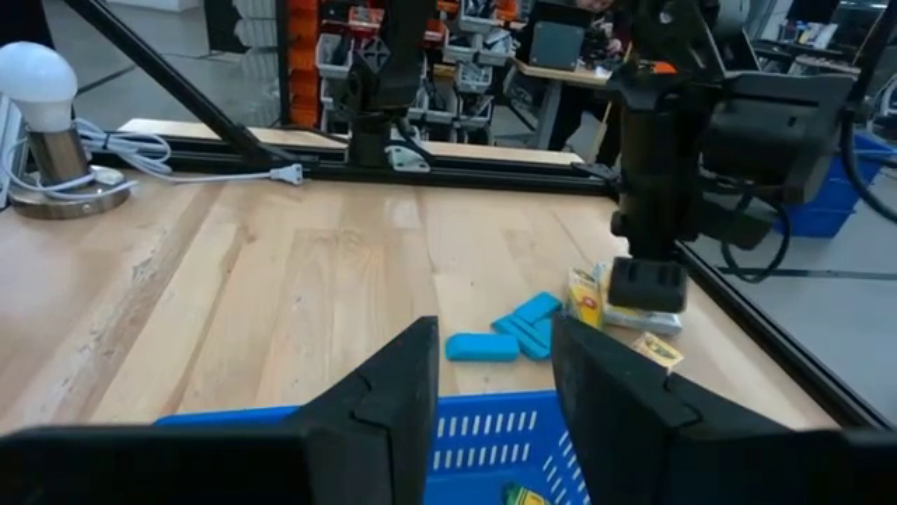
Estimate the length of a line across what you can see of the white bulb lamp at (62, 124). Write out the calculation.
Actual size ≈ 15.5 cm
Endpoints: (55, 52), (71, 216)
Apparent size = √((71 − 55)² + (216 − 52)²) = 165 px
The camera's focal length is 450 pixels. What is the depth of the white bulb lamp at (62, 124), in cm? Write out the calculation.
Depth = focal length × actual size ÷ apparent size = 450 × 15.5 ÷ 165 = 42.3 cm
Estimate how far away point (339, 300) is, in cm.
40.8
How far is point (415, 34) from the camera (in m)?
0.512
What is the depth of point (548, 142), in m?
2.751
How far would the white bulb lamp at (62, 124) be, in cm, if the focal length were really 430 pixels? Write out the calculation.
Depth = focal length × actual size ÷ apparent size = 430 × 15.5 ÷ 165 = 40.4 cm
